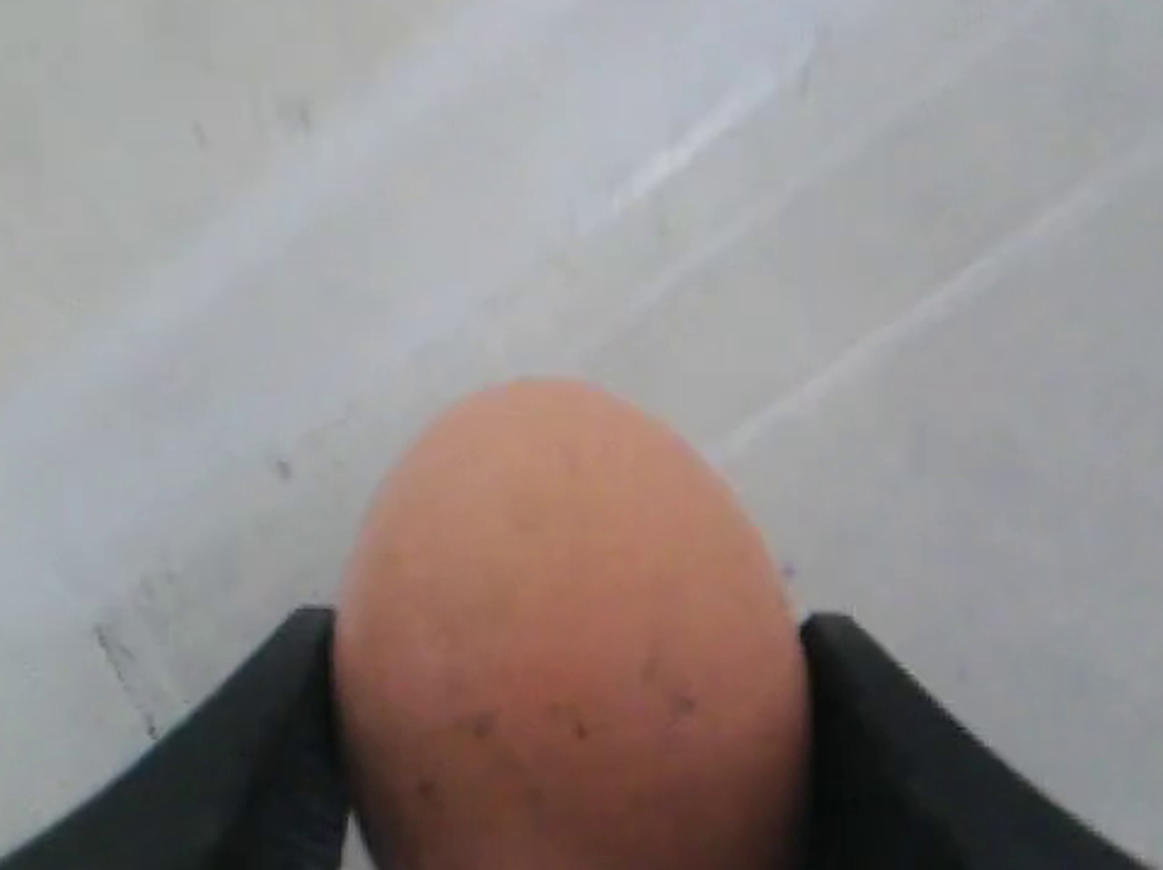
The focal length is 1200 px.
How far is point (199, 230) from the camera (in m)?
0.187
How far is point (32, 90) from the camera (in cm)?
19.4
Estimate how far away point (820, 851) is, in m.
0.107
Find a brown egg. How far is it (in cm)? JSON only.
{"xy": [571, 670], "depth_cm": 9.7}
